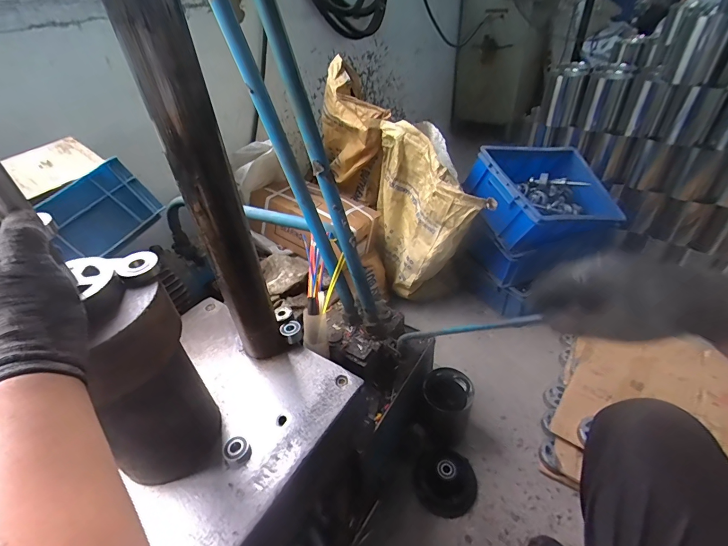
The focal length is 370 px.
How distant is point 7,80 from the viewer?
0.710 meters

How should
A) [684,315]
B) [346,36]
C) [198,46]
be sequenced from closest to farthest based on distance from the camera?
1. [684,315]
2. [198,46]
3. [346,36]

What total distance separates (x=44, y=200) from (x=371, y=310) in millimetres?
573

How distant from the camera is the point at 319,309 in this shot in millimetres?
700

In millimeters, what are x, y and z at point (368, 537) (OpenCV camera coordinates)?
(9, 556, 770)

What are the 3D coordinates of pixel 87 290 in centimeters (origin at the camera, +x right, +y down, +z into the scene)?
(-26.2, 1.6, 34.8)

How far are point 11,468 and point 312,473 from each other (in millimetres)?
718

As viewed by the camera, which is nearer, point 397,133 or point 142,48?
point 142,48

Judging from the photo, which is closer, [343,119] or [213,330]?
[213,330]

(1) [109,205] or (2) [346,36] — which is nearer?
(1) [109,205]

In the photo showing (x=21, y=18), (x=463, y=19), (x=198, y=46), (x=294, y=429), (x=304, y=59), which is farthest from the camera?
(x=463, y=19)

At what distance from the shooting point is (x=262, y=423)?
1.734ft

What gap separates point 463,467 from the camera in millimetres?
880

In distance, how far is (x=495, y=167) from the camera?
1.040 metres

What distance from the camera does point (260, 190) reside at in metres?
1.219

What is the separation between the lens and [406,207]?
1156 millimetres

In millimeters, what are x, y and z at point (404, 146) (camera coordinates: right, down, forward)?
(117, -364, 1050)

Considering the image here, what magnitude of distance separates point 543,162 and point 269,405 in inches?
43.17

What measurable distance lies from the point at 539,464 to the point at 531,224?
0.612 metres

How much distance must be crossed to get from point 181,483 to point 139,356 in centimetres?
22.6

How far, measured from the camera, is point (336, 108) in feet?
3.611

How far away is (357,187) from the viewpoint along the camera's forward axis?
1.331m

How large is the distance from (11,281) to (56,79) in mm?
768
